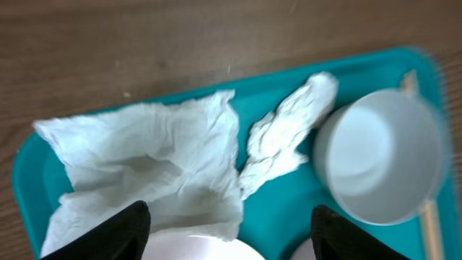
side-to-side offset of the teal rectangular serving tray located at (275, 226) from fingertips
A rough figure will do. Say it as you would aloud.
Right by five centimetres.
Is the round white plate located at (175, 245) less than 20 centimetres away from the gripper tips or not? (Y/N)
Y.
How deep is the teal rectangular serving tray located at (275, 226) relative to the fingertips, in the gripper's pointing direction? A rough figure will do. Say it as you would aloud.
Ten centimetres.
